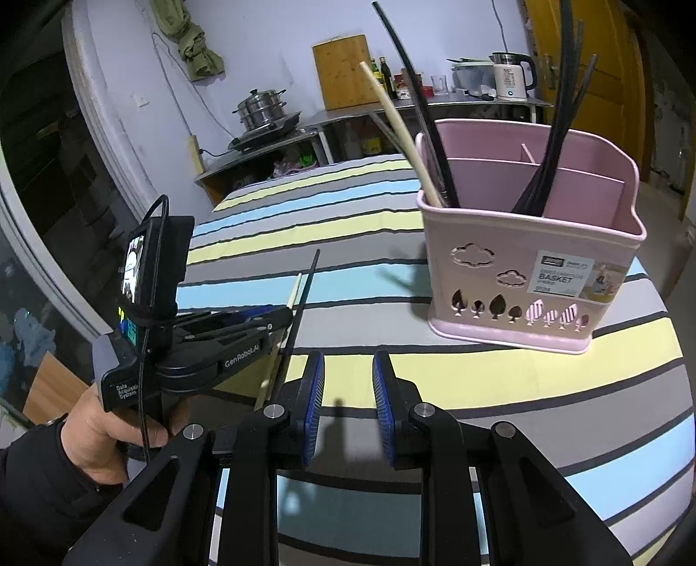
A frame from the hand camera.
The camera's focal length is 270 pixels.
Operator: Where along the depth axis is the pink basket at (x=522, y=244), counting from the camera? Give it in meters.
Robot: It's about 0.117 m away.
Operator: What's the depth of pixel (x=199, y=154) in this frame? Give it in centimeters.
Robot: Its depth is about 116.7 cm.
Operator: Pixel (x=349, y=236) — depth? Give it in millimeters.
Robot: About 324 mm.
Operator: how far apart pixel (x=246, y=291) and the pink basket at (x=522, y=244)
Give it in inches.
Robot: 11.3 in or so.
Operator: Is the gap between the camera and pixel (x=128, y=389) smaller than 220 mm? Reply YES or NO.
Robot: YES.
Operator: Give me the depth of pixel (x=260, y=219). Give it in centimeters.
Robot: 44.6 cm or so.
